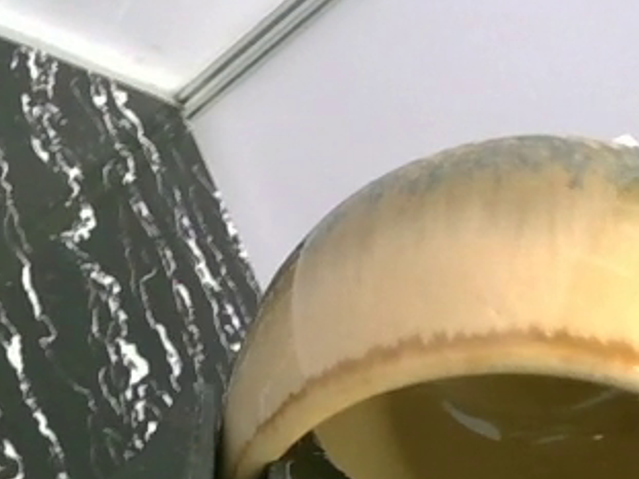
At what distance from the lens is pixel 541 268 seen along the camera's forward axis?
0.335ft

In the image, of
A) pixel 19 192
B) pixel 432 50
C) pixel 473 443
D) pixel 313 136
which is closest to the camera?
pixel 473 443

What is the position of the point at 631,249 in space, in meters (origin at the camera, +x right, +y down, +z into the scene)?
(0.039, 0.001, 0.104)

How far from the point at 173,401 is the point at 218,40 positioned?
50.3 cm

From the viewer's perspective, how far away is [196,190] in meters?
0.936

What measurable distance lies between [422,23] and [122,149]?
36.2 cm

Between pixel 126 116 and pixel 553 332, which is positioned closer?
pixel 553 332

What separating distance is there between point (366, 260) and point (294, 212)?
0.868 meters

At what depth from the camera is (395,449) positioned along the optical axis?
0.157 metres

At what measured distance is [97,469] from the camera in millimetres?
574

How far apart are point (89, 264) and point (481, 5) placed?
0.505 metres

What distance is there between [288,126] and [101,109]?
23.9cm

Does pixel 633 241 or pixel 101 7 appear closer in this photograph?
pixel 633 241

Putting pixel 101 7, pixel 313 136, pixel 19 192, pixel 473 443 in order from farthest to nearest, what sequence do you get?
pixel 313 136 > pixel 101 7 > pixel 19 192 > pixel 473 443

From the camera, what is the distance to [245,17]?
3.257 ft

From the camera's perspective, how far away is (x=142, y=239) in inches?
31.11

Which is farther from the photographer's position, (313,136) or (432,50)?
(313,136)

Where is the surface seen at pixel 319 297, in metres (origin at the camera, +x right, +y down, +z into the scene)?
(0.000, 0.008, 0.113)

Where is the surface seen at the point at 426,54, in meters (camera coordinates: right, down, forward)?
(0.117, -0.204, 0.923)

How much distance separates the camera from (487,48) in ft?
2.920

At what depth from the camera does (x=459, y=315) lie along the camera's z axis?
100mm

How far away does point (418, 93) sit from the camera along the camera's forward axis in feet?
3.022

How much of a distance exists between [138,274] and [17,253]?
0.464ft
